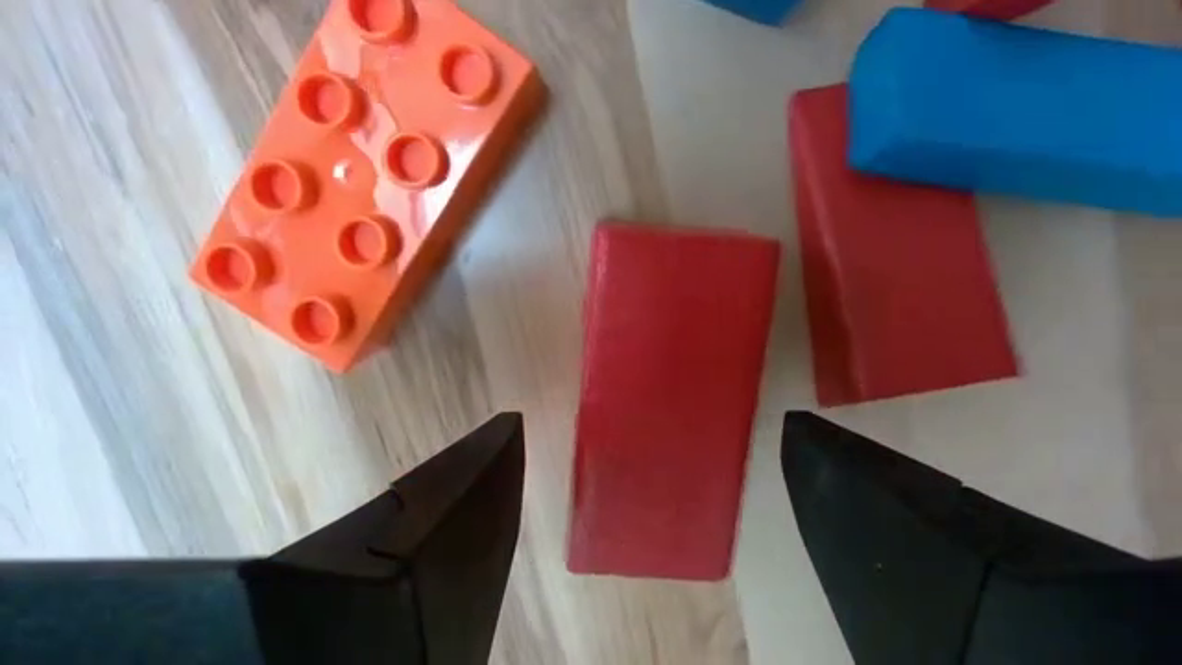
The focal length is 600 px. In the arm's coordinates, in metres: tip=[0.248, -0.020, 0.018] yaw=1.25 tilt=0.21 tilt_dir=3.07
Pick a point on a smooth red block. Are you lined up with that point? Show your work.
Smooth red block: at (669, 399)
Where the gripper would land: (651, 442)
Gap right in the image ≈ 0.002 m
Gap up in the image ≈ 0.012 m
Image right, in the arm's axes = (cos(yaw), sin(yaw)) = (cos(1.25), sin(1.25)) = (0.315, 0.949)
Image up, in the arm's axes = (-sin(yaw), cos(yaw)) = (-0.949, 0.315)
Move = gap right × image right + gap up × image up = 0.002 × (0.315, 0.949) + 0.012 × (-0.949, 0.315) = (-0.011, 0.006) m
New position = tip + move = (0.248, -0.020) + (-0.011, 0.006) = (0.237, -0.014) m
Distance to move = √((-0.011)² + 0.006²) = 0.013 m
Lined up (within 0.02 m)? 0.013 < 0.02, so yes
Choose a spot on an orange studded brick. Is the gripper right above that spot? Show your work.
Orange studded brick: at (370, 167)
Where the gripper would land: (651, 442)
Gap right in the image ≈ -0.046 m
Gap up in the image ≈ 0.049 m
Image right, in the arm's axes = (cos(yaw), sin(yaw)) = (cos(1.25), sin(1.25)) = (0.315, 0.949)
Image up, in the arm's axes = (-sin(yaw), cos(yaw)) = (-0.949, 0.315)
Move = gap right × image right + gap up × image up = -0.046 × (0.315, 0.949) + 0.049 × (-0.949, 0.315) = (-0.061, -0.028) m
New position = tip + move = (0.248, -0.020) + (-0.061, -0.028) = (0.187, -0.048) m
Distance to move = √((-0.061)² + (-0.028)²) = 0.067 m
Lined up (within 0.02 m)? 0.067 ≥ 0.02, so no
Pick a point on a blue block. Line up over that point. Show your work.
Blue block: at (1016, 111)
Where the gripper would land: (651, 442)
Gap right in the image ≈ 0.054 m
Gap up in the image ≈ 0.056 m
Image right, in the arm's axes = (cos(yaw), sin(yaw)) = (cos(1.25), sin(1.25)) = (0.315, 0.949)
Image up, in the arm's axes = (-sin(yaw), cos(yaw)) = (-0.949, 0.315)
Move = gap right × image right + gap up × image up = 0.054 × (0.315, 0.949) + 0.056 × (-0.949, 0.315) = (-0.036, 0.069) m
New position = tip + move = (0.248, -0.020) + (-0.036, 0.069) = (0.212, 0.049) m
Distance to move = √((-0.036)² + 0.069²) = 0.078 m
Lined up to begin with (within 0.02 m)? 0.078 ≥ 0.02, so no
